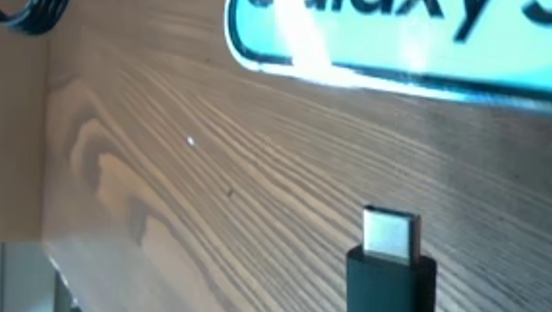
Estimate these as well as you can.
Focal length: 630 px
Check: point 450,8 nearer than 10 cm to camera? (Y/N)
Y

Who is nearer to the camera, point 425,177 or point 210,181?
point 425,177

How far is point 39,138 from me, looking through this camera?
81.8 cm

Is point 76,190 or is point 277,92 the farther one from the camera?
point 76,190

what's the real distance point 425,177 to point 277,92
12.7 cm

